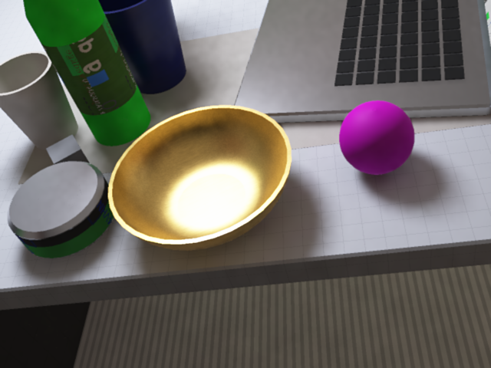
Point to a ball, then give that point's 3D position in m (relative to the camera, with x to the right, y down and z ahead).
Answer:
[377, 137], at (0.095, -0.033, 0.400)

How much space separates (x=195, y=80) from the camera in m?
0.58

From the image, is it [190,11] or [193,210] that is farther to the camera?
[190,11]

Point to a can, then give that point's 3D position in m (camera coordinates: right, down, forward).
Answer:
[61, 209], at (-0.147, 0.021, 0.444)

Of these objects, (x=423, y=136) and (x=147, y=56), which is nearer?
(x=423, y=136)

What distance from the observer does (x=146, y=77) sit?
1.860 feet

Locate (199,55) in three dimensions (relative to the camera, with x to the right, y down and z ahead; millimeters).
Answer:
(-52, -143, 617)

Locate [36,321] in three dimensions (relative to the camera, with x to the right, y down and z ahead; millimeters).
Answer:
(-377, 248, 1001)

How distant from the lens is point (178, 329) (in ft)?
3.64

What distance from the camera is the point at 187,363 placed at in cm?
105.4

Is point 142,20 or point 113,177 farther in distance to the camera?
point 142,20

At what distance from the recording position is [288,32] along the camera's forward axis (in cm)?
58.5

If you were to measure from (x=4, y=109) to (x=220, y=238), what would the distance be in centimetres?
27.0

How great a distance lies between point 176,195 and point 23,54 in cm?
22.2

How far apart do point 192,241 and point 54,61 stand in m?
0.22

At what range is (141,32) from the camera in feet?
1.72

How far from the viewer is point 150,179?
47.2 cm

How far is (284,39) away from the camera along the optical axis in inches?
22.77

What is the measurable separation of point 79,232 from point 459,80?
0.34 m
